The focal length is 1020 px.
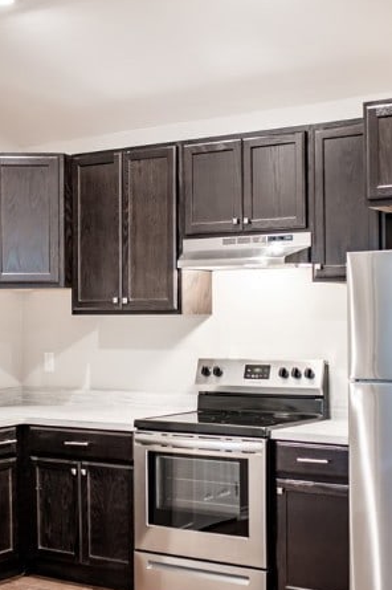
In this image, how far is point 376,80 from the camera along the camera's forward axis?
4804 mm

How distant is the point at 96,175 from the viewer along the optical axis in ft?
17.7

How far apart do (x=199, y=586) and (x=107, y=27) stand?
8.47 feet

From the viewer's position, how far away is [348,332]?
4.20 metres

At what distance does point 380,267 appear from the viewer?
13.5 feet

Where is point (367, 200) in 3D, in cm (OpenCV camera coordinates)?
(72, -40, 435)

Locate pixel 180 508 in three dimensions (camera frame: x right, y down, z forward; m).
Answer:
(-0.07, 1.00, 4.74)

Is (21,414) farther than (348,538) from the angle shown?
Yes

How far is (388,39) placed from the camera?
4.47m

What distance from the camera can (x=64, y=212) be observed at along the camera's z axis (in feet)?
17.7

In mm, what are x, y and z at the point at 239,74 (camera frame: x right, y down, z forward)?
(206, -1058, 4967)

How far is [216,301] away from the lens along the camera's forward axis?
536 centimetres

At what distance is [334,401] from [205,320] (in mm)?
831

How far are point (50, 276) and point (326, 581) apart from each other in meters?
2.15

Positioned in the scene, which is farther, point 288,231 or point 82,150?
point 82,150

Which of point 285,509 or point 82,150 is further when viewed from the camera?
point 82,150

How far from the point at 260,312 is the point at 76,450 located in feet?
3.83

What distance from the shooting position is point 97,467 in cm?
501

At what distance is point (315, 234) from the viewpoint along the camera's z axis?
470 cm

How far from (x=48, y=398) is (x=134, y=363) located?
654 mm

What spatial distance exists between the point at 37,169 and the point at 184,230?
0.92m
